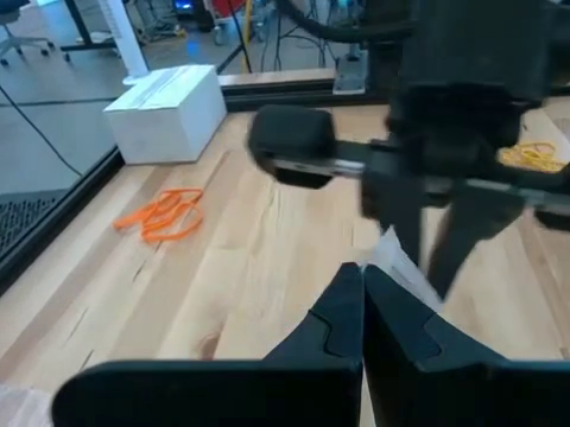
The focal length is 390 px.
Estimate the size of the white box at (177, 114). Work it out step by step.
True size: about 17.0 cm
Edges: (112, 131), (224, 103)
Size in pixels = sqrt((224 - 112)^2 + (131 - 103)^2) = 115 px
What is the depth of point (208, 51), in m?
3.41
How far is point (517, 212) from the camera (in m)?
0.17
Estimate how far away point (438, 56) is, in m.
0.13
